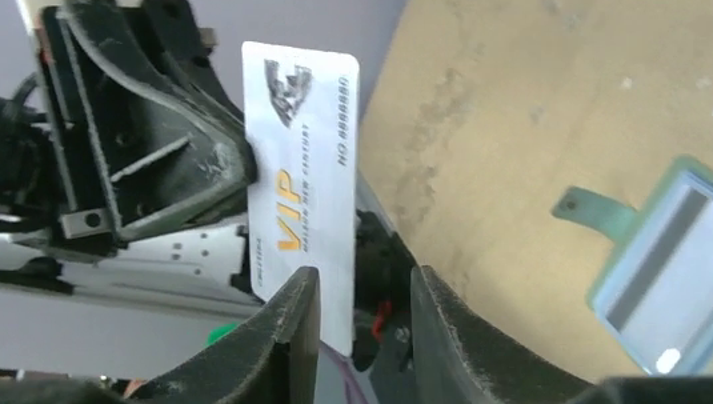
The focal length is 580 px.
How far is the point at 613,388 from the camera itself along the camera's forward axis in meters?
0.033

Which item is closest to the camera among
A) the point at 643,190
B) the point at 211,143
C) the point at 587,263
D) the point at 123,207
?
the point at 211,143

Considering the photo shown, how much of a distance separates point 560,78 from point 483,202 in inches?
4.58

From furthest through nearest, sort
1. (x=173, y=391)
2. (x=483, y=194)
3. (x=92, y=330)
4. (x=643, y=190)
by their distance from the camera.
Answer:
(x=92, y=330) → (x=483, y=194) → (x=643, y=190) → (x=173, y=391)

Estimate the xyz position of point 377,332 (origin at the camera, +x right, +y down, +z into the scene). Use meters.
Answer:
(0.022, 0.131, 0.577)

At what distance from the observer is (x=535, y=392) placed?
0.229 feet

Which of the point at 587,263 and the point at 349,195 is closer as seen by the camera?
the point at 349,195

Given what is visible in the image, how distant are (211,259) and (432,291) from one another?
43.7cm

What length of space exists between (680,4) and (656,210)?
4.86 inches

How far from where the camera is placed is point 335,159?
6.25 inches

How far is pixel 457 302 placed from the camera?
115mm

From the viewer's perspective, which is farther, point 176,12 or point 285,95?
point 176,12

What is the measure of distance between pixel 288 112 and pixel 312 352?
0.078 meters

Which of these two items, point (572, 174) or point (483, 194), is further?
point (483, 194)

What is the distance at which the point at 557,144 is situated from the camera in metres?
0.405

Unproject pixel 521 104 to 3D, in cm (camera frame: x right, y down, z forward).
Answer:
(13.0, -7.7, 45.5)

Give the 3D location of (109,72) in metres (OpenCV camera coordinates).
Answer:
(-0.093, -0.049, 0.221)

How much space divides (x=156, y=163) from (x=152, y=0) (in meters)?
0.079

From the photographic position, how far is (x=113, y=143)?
0.771ft

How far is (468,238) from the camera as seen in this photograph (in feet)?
1.595

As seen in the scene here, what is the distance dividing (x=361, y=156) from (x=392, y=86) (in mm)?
101

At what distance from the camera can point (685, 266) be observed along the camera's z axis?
0.934 ft

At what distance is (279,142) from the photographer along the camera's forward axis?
17.5 cm
